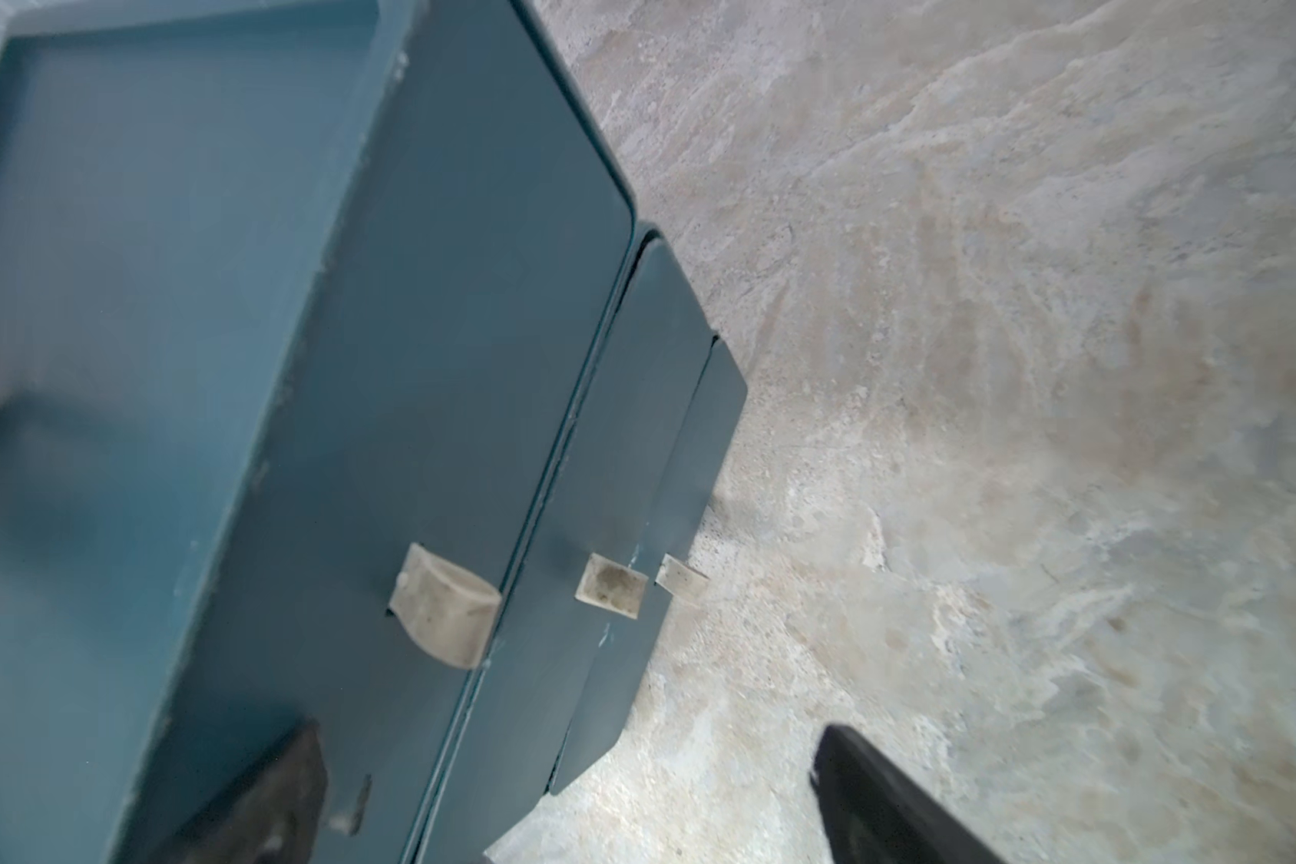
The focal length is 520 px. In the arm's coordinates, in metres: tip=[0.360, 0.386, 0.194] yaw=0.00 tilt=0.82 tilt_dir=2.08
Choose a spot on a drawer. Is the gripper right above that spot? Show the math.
Drawer: pixel (545, 641)
Going straight down, the gripper lands at: (754, 657)
Offset right in the picture ≈ -0.039 m
Offset up in the picture ≈ 0.014 m
Picture right, in the arm's axes = (cos(yaw), sin(yaw)) = (cos(0.00), sin(0.00)) = (1.000, 0.000)
Picture up, in the arm's axes = (-sin(yaw), cos(yaw)) = (0.000, 1.000)
Move = offset right × picture right + offset up × picture up = -0.039 × (1.000, 0.000) + 0.014 × (0.000, 1.000) = (-0.039, 0.014) m
Target = tip + move = (0.360, 0.386) + (-0.039, 0.014) = (0.321, 0.400) m
Length of the move = √((-0.039)² + 0.014²) = 0.041 m
Lined up (within 0.02 m)? 0.041 ≥ 0.02, so no
